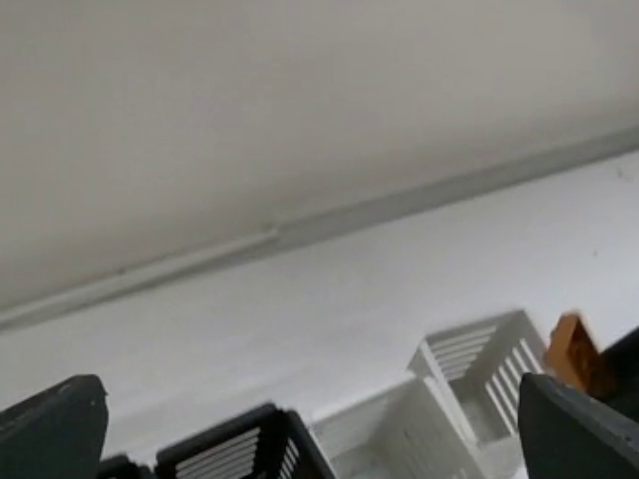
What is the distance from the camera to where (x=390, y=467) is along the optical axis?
18.66 inches

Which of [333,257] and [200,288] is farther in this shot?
[333,257]

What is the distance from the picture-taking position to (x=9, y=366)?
48.2cm

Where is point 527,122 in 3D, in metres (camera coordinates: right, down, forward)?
(0.193, -0.108, 0.665)

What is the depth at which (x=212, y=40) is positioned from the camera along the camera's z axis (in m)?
0.423

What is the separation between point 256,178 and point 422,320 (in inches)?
6.73

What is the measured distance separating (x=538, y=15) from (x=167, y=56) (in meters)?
0.289

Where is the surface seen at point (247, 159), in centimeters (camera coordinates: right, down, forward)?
(-5.3, -5.7, 52.7)

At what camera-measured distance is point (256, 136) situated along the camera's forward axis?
51.0 centimetres

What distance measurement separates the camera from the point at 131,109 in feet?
1.435

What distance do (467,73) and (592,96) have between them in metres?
0.188

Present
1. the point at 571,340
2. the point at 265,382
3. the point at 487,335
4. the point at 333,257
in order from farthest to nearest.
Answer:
the point at 333,257 > the point at 265,382 > the point at 487,335 > the point at 571,340

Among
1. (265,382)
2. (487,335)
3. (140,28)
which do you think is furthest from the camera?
(265,382)

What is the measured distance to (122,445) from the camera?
0.458 metres

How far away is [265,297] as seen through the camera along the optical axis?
0.549 m

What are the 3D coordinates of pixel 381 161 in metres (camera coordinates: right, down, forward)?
(0.052, -0.065, 0.608)

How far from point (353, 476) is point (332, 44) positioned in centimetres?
28.6

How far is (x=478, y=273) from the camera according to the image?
598mm

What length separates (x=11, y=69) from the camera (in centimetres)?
37.8

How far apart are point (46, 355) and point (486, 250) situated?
364 mm

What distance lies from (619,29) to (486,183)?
0.558 ft

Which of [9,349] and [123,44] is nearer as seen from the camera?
[123,44]
